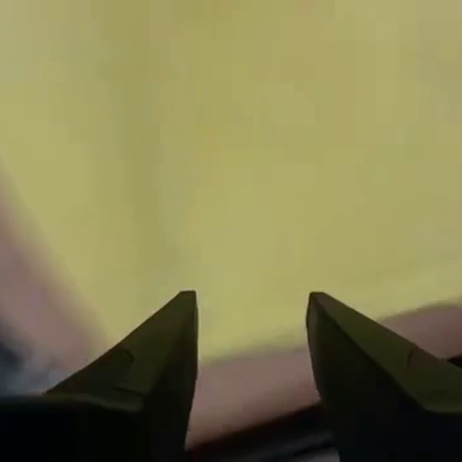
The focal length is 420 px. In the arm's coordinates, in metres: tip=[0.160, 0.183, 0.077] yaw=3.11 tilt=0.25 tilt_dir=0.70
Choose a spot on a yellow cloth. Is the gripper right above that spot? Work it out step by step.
Yellow cloth: at (258, 152)
Spot straight below the gripper: (275, 177)
Offset right in the picture ≈ -0.008 m
Offset up in the picture ≈ 0.011 m
Picture right, in the arm's axes = (cos(yaw), sin(yaw)) = (cos(3.11), sin(3.11)) = (-1.000, 0.032)
Picture up, in the arm's axes = (-sin(yaw), cos(yaw)) = (-0.032, -1.000)
Move = offset right · picture right + offset up · picture up = -0.008 · (-1.000, 0.032) + 0.011 · (-0.032, -1.000) = (0.008, -0.011) m
New position = tip + move = (0.160, 0.183) + (0.008, -0.011) = (0.168, 0.172) m
Length of the move = √(0.008² + (-0.011)²) = 0.014 m
Lined up (within 0.02 m)? 0.014 < 0.02, so yes
